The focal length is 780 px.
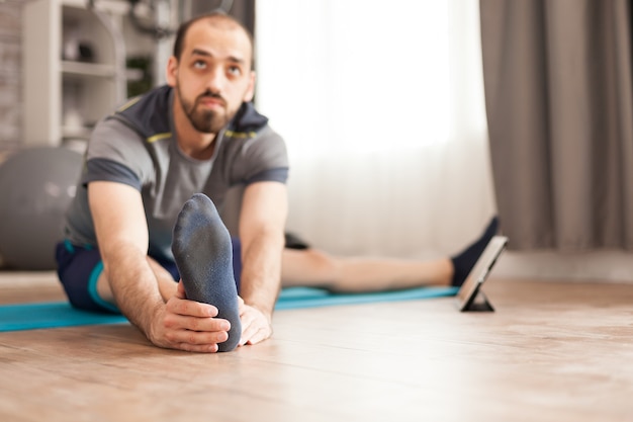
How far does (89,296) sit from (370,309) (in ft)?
2.36

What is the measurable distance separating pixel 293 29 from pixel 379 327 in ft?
8.87

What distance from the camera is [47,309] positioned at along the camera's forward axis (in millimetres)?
2109

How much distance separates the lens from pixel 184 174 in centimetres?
186

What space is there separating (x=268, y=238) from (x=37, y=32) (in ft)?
10.1

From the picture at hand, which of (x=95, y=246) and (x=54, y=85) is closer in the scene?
(x=95, y=246)

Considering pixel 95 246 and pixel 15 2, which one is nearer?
pixel 95 246

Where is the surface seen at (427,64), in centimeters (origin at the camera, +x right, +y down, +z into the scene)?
(48, -63, 338)

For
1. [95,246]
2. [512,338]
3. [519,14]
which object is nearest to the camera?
[512,338]

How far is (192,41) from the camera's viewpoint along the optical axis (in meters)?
1.79

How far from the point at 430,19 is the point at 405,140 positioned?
528 millimetres

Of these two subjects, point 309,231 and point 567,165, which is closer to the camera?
point 567,165

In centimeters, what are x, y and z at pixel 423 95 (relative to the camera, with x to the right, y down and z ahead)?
(46, -50, 339)

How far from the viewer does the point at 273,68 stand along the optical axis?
4.14m

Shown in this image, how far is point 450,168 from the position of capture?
329 centimetres

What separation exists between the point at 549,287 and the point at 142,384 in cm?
189

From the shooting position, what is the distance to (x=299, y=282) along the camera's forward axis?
230cm

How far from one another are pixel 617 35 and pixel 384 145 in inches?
46.9

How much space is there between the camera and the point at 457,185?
3.27m

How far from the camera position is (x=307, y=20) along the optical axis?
3955mm

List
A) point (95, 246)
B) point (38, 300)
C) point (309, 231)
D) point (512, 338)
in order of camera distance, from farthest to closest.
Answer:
point (309, 231) > point (38, 300) > point (95, 246) > point (512, 338)

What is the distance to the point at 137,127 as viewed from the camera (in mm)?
1756

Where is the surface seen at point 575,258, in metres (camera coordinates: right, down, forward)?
(0.98, 0.18, 2.95)
